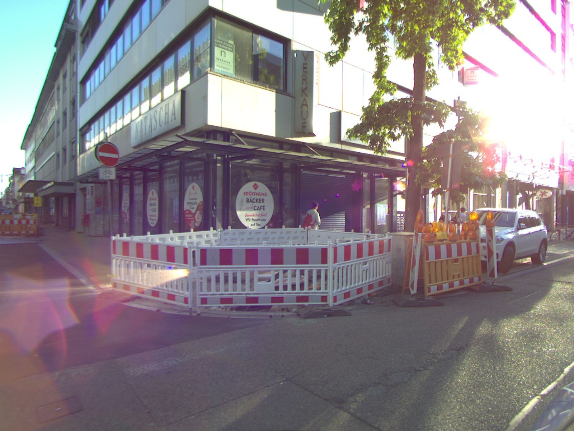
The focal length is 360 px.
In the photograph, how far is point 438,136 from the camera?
767 centimetres

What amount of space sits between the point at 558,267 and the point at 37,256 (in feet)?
55.3

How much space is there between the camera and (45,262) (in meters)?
11.2

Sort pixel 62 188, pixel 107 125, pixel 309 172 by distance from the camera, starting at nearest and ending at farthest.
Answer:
pixel 309 172 < pixel 107 125 < pixel 62 188

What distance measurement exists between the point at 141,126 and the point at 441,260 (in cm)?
1129

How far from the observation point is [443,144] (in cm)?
741

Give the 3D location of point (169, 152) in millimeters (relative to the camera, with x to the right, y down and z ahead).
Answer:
(-3126, -1636, 9530)

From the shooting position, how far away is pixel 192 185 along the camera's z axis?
1105 centimetres

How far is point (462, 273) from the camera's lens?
7056 millimetres

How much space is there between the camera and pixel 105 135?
18013 millimetres

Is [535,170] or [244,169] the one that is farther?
[535,170]

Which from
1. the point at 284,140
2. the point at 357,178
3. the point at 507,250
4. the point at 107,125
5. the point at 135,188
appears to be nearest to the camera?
the point at 507,250

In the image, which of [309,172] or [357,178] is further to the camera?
[357,178]

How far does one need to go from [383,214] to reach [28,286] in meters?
12.2

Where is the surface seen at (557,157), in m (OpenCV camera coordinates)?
(22.24, -4.62, 29.08)

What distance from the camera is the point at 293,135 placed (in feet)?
36.8

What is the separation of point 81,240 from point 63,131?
16236mm

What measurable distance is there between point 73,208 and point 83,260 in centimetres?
1842

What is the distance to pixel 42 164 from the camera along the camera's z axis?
44467 mm

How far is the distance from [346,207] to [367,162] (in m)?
2.32

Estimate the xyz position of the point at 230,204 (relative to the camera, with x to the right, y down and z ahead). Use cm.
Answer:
(-166, -33, 1052)

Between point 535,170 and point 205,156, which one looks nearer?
point 205,156

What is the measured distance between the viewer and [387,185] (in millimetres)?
15545
